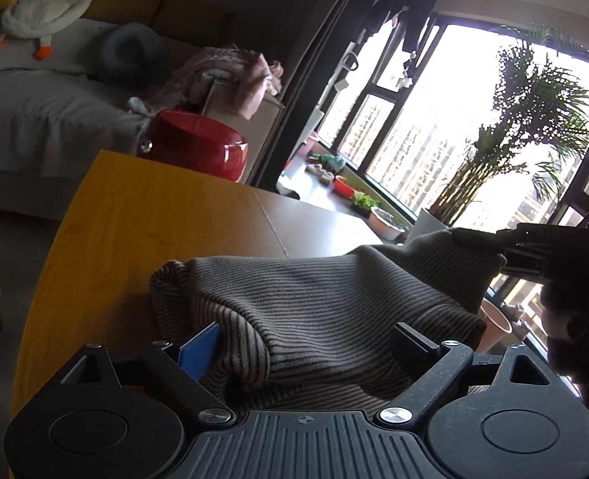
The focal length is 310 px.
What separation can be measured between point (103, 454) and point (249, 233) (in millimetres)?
361

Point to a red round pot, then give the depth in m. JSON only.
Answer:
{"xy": [197, 145], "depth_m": 0.581}

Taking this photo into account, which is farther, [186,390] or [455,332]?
[455,332]

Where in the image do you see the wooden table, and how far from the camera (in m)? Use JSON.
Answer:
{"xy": [110, 244], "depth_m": 0.257}

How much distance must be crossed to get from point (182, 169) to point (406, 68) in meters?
3.135

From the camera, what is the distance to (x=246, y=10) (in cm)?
133.1

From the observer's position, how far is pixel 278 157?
1.603m

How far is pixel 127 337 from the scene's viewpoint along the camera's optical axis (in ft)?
0.621

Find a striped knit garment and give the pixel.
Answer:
[328,305]

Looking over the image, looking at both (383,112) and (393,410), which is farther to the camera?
(383,112)

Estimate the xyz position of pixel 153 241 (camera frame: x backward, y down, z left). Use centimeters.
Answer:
(-29.3, 0.1, 14.5)

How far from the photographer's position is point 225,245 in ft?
1.144

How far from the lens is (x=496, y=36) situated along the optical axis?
193.8 cm

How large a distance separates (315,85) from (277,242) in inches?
50.27

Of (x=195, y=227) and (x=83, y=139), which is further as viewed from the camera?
(x=83, y=139)

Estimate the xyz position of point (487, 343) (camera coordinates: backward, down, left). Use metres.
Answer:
(-1.442, 0.585, -1.105)

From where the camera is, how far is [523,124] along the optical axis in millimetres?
1580

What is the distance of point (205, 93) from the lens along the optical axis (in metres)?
0.842

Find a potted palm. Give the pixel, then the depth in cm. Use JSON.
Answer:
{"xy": [489, 174], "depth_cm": 177.3}

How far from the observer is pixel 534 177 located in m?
1.648

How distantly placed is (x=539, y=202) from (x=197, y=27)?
7.822ft
